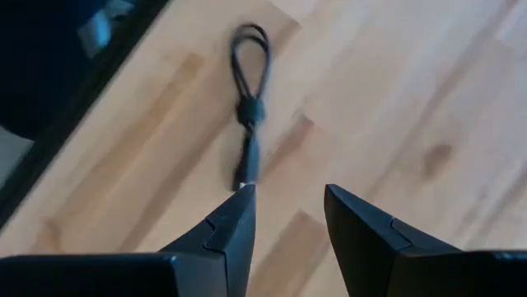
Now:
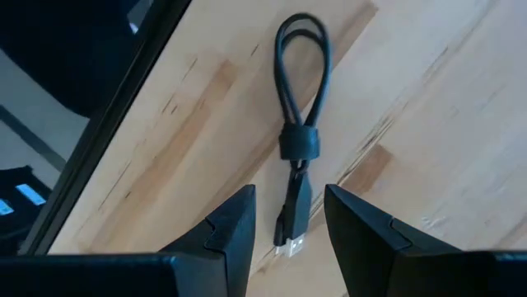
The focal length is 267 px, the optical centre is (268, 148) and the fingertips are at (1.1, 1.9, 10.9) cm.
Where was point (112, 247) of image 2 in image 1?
[78, 215]
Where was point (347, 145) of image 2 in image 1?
[282, 115]
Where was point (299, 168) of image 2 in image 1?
[251, 130]
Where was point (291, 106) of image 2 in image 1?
[244, 85]
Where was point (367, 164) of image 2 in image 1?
[296, 128]
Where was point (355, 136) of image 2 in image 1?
[288, 109]
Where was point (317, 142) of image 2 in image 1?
[263, 109]
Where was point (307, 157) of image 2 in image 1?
[257, 119]
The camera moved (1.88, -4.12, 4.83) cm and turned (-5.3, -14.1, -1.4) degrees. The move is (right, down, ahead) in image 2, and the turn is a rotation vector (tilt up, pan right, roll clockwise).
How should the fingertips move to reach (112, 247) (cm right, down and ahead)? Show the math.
In image 1: (78, 215)
Lens distortion: small
With the camera's turn undone = (78, 215) rotated by (5.3, 14.1, 1.4) degrees = (165, 179)
Parallax in y = 179 - 247 = -68 px
Pixels from centre = 179 - 148 = 31 px
Depth = (focal length * move down - pixels from centre * move ahead) / parallax = (267 * (-4.12) - 31 * 4.83) / (-68) = (-1100.04 - 149.73) / (-68) = -1249.77 / (-68) = 18.4 cm
Right of the camera ~ -10.9 cm
Down from the camera ~ 6.9 cm
Offset = (right, down, depth) - fingertips = (-10.9, 6.9, 18.4) - (1.1, 1.9, 10.9) = (-12.0, 5.0, 7.5) cm
Is that point where the fingertips would close? no
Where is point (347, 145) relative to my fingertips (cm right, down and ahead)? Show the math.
In image 1: (282, 115)
Lens distortion: small
With the camera's turn undone = (282, 115) rotated by (5.3, 14.1, 1.4) degrees = (352, 89)
Parallax in y = 89 - 145 = -56 px
Pixels from centre = 89 - 148 = -59 px
Depth = (focal length * move down - pixels from centre * move ahead) / parallax = (267 * (-4.12) - (-59) * 4.83) / (-56) = (-1100.04 - (-284.97)) / (-56) = -815.07 / (-56) = 14.6 cm
Right of the camera = (x - centre x) * depth / focal length = (347 - 268) * 14.6 / 267 = 4.3 cm
Down from the camera = (y - centre y) * depth / focal length = (145 - 148) * 14.6 / 267 = -0.2 cm
Offset = (right, down, depth) - fingertips = (4.3, -0.2, 14.6) - (1.1, 1.9, 10.9) = (3.2, -2.1, 3.7) cm
Is that point where the fingertips would close? no
